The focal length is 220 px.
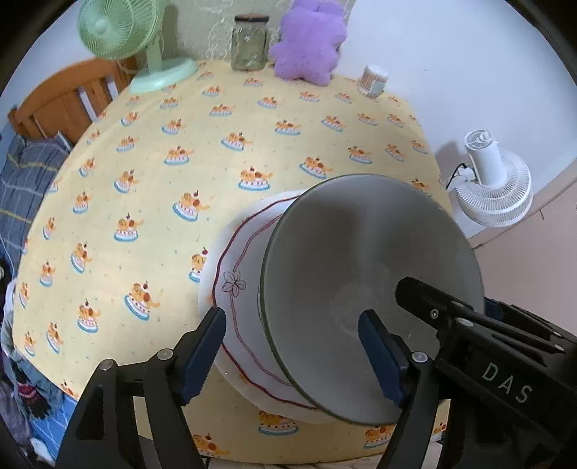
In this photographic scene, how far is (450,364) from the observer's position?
55 millimetres

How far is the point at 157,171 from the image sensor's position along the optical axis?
238 mm

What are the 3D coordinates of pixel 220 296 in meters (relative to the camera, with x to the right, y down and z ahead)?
(-0.051, 0.032, 0.152)

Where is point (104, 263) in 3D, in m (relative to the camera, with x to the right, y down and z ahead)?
(-0.213, 0.014, 0.187)

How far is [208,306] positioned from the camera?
0.506 feet

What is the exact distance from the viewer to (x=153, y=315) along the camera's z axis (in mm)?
182

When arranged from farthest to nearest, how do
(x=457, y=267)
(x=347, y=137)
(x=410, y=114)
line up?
(x=410, y=114) > (x=347, y=137) > (x=457, y=267)

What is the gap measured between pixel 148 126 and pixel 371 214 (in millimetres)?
364

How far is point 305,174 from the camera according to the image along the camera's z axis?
0.268 metres

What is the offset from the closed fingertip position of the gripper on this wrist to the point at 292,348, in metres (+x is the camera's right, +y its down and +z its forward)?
(0.001, 0.003, -0.049)

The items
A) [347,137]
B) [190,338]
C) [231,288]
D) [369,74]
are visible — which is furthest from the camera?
[369,74]

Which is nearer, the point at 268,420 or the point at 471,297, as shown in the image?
the point at 471,297

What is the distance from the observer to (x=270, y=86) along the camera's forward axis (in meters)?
0.340

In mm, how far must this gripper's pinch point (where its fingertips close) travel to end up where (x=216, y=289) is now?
59

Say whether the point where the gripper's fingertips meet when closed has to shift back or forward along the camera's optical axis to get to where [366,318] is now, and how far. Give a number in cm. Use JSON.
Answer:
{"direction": "back", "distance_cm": 3.3}

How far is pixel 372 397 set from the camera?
80 millimetres

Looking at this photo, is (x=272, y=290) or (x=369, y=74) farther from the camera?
(x=369, y=74)

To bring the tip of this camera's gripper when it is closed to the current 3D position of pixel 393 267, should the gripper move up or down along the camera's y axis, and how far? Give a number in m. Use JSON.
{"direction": "up", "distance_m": 0.025}

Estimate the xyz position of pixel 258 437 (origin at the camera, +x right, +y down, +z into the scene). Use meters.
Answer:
(-0.030, 0.176, 0.154)

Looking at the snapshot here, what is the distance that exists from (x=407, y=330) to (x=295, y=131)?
0.971ft

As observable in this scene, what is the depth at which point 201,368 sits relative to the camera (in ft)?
0.249

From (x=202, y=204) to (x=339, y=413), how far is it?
0.762ft

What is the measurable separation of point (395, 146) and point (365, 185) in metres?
0.296

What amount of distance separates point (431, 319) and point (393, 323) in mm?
41

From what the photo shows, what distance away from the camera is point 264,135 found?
0.284 m

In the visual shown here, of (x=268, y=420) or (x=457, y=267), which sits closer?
(x=457, y=267)

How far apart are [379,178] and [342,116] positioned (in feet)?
0.979
